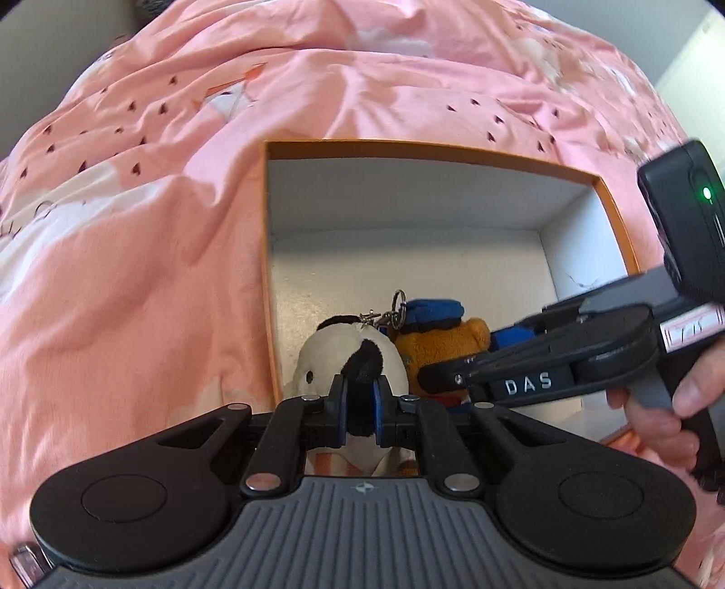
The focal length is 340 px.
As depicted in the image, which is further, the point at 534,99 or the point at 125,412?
the point at 534,99

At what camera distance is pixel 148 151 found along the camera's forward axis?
0.254 metres

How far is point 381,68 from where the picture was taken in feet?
1.239

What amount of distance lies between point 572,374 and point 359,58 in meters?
0.469

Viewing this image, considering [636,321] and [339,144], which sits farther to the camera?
[339,144]

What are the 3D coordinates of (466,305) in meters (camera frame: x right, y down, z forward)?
(0.090, 0.000, 0.294)

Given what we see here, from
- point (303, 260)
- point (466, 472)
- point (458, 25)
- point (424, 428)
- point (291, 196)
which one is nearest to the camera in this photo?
point (466, 472)

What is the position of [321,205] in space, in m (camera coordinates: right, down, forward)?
(-0.032, -0.073, 0.242)

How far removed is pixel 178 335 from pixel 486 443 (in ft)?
0.632

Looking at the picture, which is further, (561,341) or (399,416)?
(561,341)

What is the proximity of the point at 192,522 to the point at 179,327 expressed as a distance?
0.182 m

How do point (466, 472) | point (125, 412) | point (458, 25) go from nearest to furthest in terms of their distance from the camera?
1. point (466, 472)
2. point (125, 412)
3. point (458, 25)

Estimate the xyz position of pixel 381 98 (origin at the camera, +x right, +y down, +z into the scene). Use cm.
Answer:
(1.8, -22.8, 32.4)

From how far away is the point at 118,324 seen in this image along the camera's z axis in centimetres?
16.4

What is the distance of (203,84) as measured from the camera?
0.985ft

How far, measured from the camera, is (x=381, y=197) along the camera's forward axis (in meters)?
0.245

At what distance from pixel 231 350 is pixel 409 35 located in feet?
1.596

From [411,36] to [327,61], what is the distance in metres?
0.153

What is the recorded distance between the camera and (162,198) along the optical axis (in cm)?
21.5

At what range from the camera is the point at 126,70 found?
27.8cm

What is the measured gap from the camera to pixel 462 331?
0.217 meters

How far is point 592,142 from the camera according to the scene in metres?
0.369

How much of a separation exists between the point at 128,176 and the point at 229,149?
0.101 metres
